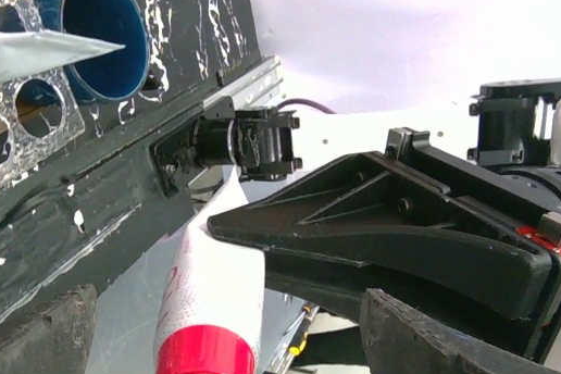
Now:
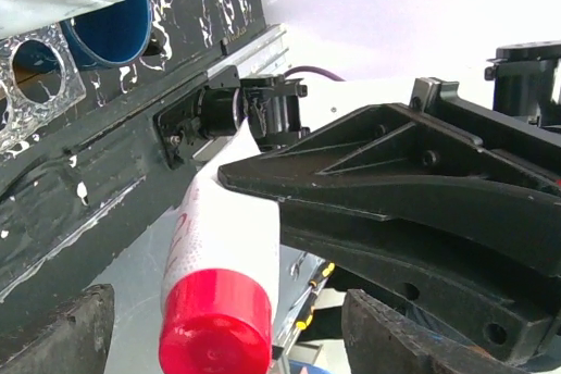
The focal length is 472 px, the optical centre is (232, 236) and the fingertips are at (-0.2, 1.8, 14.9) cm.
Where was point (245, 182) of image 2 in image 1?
[232, 232]
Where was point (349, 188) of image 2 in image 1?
[328, 238]
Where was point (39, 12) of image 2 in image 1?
[43, 58]
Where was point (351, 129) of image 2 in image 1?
[331, 178]
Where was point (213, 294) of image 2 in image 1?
[199, 351]
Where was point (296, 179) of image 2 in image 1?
[279, 230]
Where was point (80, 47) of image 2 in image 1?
[80, 84]
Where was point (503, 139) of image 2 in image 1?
[470, 187]
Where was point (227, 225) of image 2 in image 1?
[216, 278]
